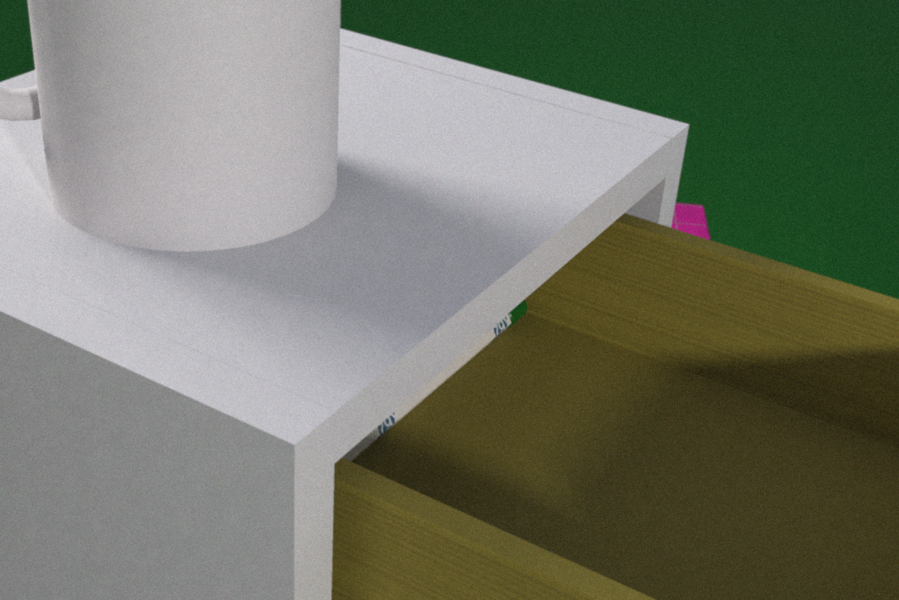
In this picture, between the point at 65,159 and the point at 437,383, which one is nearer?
the point at 65,159

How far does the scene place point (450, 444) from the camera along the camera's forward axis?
1.389ft

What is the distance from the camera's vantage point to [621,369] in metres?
0.469

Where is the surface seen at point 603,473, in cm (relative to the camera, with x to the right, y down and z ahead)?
(5.1, 5.8, 41.5)

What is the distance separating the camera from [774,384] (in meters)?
0.454

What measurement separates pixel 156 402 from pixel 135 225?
71 mm

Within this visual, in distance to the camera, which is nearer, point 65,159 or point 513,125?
point 65,159

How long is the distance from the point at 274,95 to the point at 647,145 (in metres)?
0.157

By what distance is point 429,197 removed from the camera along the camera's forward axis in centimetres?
40.1

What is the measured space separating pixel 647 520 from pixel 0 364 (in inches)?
7.91

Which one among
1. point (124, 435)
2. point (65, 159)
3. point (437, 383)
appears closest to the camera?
point (124, 435)

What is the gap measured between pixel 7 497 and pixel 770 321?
26.2 cm

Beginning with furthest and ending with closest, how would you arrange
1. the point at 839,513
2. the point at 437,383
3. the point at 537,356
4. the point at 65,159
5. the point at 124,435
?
the point at 537,356 → the point at 437,383 → the point at 839,513 → the point at 65,159 → the point at 124,435

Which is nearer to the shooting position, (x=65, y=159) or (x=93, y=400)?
(x=93, y=400)

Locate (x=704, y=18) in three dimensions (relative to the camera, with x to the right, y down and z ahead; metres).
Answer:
(0.929, -1.026, 4.539)

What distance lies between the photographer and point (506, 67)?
13.043 feet

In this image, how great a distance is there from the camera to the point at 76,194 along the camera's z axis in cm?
36.2

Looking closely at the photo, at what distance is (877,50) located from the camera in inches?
171.59

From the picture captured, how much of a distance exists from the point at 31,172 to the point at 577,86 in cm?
357.1

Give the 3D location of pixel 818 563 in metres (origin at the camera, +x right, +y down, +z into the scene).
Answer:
(0.114, 0.081, 0.384)

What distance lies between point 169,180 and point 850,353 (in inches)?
9.42

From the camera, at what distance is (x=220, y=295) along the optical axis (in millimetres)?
341

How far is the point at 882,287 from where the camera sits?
9.474ft
